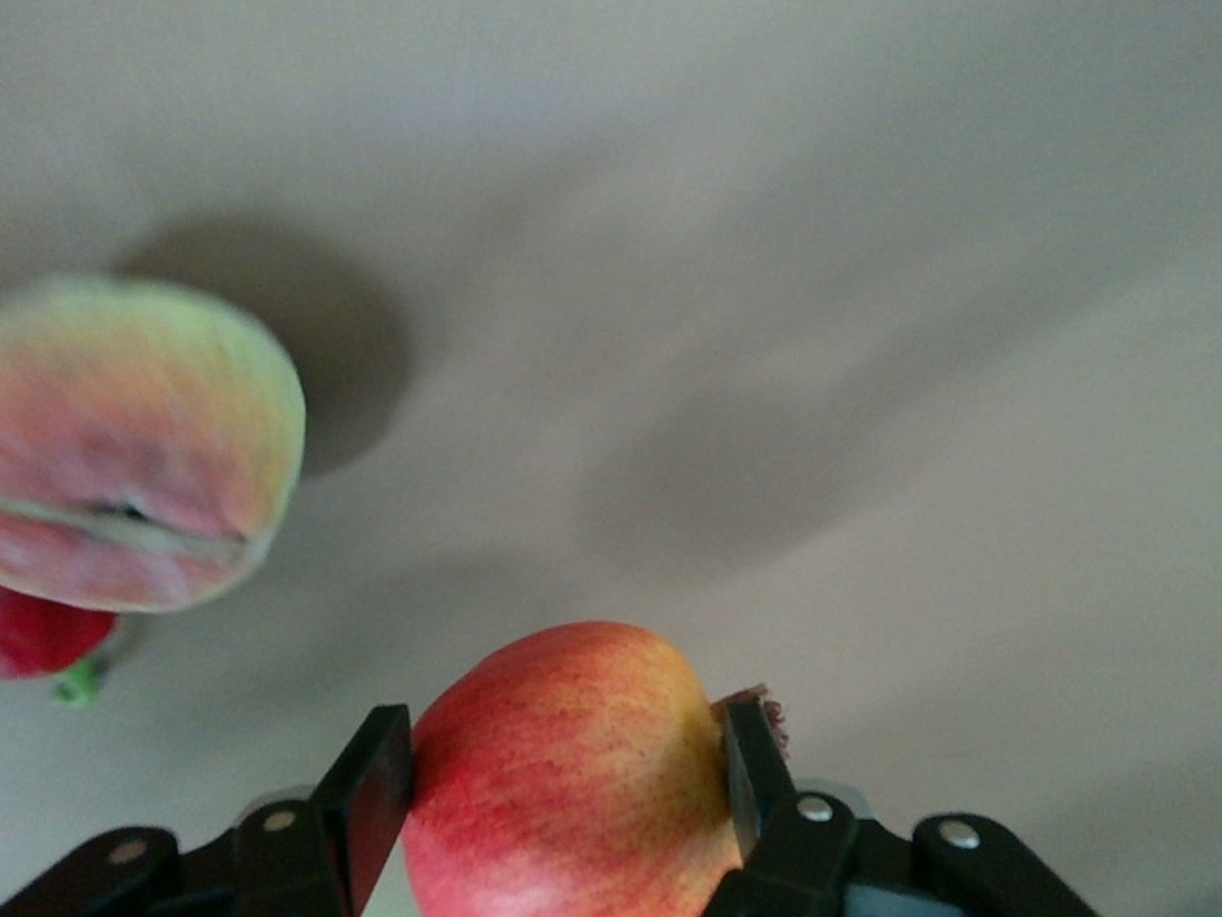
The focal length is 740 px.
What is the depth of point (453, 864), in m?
0.14
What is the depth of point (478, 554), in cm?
25.4
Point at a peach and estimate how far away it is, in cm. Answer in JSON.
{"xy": [132, 469], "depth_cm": 15.2}
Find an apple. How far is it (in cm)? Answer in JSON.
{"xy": [564, 763], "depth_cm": 14.7}
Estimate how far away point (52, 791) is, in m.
0.30
